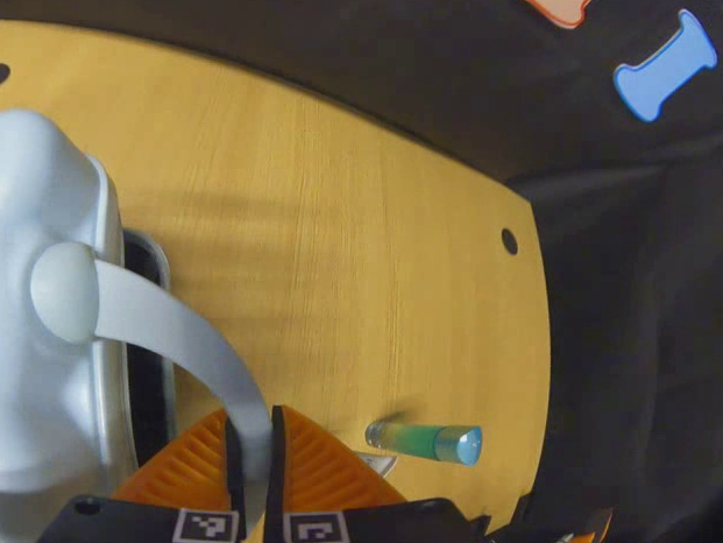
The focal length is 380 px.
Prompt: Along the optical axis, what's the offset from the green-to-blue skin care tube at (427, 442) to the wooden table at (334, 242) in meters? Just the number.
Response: 0.131

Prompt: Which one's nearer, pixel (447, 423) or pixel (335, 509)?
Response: pixel (335, 509)

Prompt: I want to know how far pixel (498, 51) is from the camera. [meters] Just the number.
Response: 0.369

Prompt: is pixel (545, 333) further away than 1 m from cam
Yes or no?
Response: No.

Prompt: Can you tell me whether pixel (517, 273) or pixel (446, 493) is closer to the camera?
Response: pixel (446, 493)

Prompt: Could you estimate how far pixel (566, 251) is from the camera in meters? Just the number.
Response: 0.671

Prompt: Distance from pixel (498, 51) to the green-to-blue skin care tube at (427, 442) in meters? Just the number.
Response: 0.485

